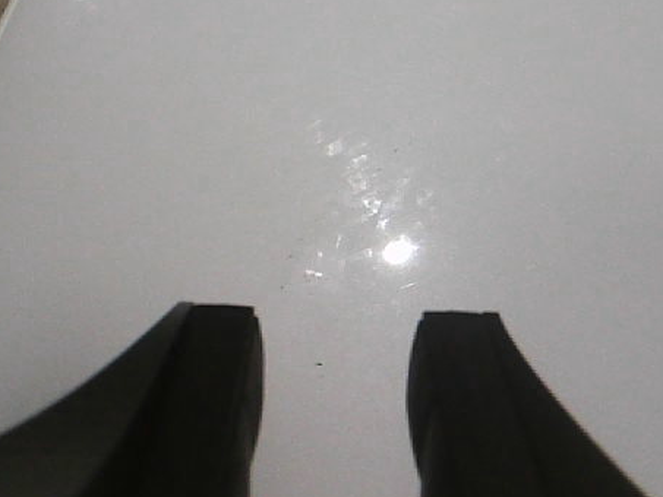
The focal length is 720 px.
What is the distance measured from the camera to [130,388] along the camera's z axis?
0.296 ft

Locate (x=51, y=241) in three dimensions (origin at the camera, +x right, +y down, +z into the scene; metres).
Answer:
(-0.176, -0.005, 0.457)

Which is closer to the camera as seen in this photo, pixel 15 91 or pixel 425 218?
pixel 425 218

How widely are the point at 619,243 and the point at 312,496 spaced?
216 millimetres

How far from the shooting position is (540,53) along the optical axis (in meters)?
0.486

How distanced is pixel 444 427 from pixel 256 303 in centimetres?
33.2

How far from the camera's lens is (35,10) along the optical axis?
1.898ft

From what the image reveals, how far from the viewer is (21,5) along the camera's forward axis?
586 millimetres

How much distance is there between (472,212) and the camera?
42.8 cm

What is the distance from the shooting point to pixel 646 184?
16.64 inches

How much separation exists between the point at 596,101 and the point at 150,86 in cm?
31.0

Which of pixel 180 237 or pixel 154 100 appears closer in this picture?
pixel 180 237

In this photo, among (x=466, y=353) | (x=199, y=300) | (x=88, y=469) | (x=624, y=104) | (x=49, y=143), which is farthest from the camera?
(x=49, y=143)

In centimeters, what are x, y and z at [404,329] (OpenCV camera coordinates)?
(4.0, 4.4, 39.6)

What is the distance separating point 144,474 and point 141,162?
42.1cm

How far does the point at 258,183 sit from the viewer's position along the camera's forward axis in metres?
0.460

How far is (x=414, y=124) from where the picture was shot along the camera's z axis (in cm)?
46.8

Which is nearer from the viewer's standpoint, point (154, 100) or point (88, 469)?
point (88, 469)

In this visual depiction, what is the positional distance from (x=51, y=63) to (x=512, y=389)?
53.1cm

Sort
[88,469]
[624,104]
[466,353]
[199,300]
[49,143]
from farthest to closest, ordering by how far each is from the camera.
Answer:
[49,143] → [624,104] → [199,300] → [466,353] → [88,469]

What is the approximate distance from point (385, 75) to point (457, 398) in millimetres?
424

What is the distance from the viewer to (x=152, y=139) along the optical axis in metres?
0.491

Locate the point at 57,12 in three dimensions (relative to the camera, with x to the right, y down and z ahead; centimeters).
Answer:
(-22.1, -19.1, 57.4)
